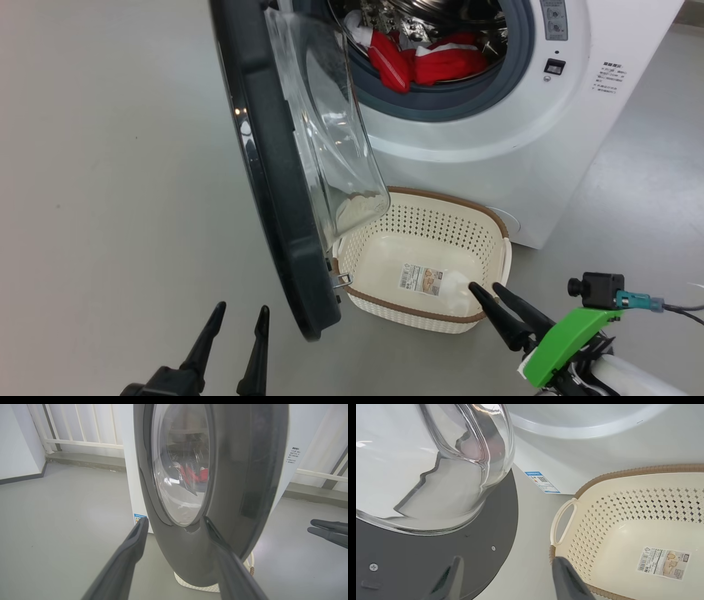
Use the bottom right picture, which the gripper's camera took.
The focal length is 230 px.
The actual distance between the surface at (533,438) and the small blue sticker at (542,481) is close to 19.5 cm.
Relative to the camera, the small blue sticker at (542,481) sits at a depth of 68.1 cm.
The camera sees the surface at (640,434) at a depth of 37.0 cm.
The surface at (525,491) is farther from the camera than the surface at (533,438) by 35.2 cm.
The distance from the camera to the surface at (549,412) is 44.0 cm.
